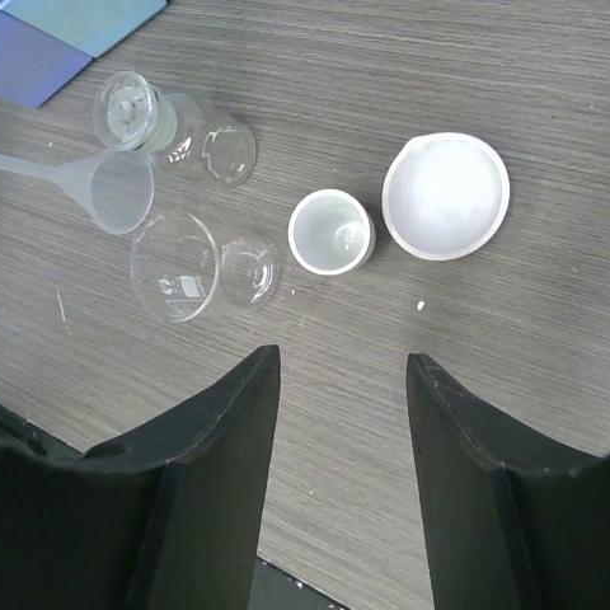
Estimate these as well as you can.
What is the forward (approach-axis) distance from the jaw tips to the small bottle at [188, 139]? No need to be exact.
Around 15 centimeters
distance left right from fingers to the small bottle at [188, 139]? No need to be exact.
8 centimeters to the left
